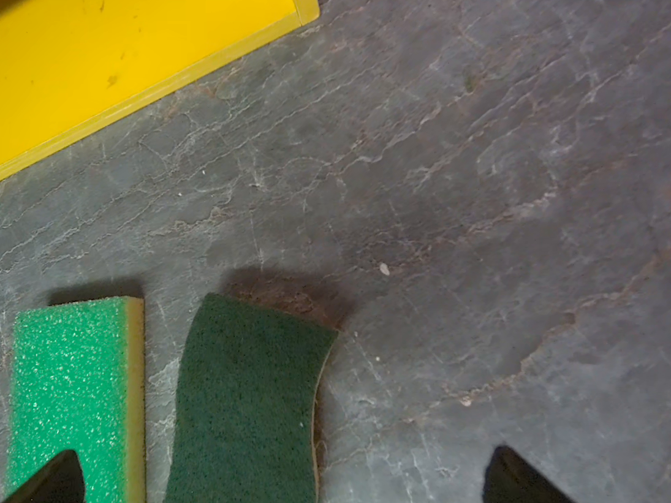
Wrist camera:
> Which way should I slide the crop box to centre the yellow bottom board near (135, 22), right or left?
left
> Pushed sideways the short way to the frame's border, which border does the bright green-topped rectangular sponge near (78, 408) hit, left or right?
left
